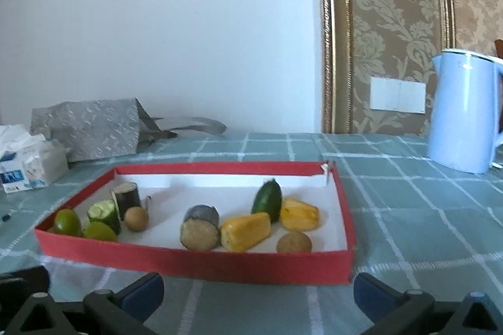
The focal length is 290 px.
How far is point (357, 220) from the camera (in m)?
0.309
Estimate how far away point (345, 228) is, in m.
0.249
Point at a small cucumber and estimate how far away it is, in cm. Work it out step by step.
Pixel: (267, 199)
Edge pixels: (255, 196), (281, 203)
Size in the image = sqrt((281 - 255)**2 + (203 - 196)**2) = 27 px
True size ~ 2.8 cm
Depth = focal length * true size / size in the image = 290 * 2.8 / 27 = 30.1 cm
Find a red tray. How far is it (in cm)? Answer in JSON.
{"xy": [205, 265], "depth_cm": 22.0}
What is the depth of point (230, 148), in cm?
56.0
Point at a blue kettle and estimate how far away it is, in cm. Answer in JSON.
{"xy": [468, 112], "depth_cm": 41.4}
